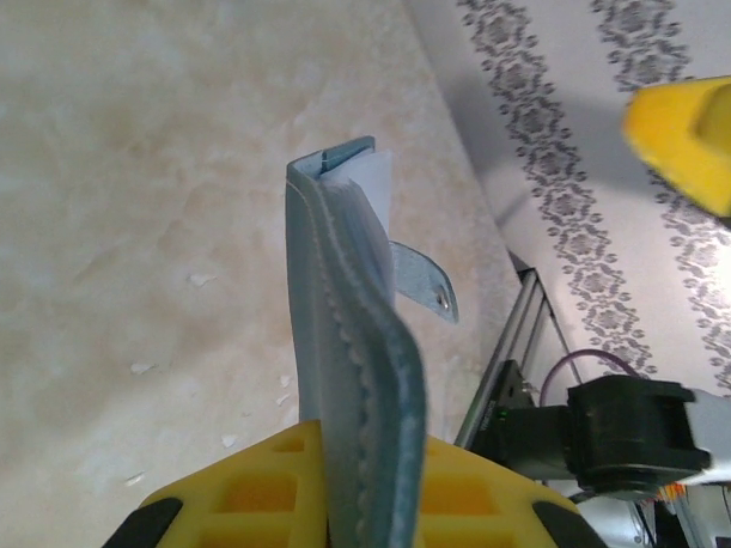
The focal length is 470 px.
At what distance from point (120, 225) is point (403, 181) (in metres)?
0.276

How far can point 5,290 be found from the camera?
16.2cm

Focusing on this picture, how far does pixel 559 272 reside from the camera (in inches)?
26.51

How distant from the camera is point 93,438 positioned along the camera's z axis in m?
0.173

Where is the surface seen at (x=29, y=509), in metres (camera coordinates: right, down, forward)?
(-0.112, 0.079, 0.151)

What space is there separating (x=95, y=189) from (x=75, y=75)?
0.053m

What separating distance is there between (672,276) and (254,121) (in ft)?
1.877

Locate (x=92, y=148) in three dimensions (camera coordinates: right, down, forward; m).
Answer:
(-0.120, -0.055, 0.202)

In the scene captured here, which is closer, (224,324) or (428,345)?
(224,324)

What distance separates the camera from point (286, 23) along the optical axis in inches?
13.64

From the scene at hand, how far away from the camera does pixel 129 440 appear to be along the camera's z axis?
18.3 cm

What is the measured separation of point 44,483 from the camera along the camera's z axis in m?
0.157

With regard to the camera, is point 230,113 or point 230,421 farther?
point 230,113

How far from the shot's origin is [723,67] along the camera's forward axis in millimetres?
509

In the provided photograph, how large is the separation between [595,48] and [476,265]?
0.292m

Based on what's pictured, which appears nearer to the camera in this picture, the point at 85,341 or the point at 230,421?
the point at 85,341

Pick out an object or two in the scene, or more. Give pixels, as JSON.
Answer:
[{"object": "card holder", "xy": [342, 347]}]

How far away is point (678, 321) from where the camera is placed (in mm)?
628
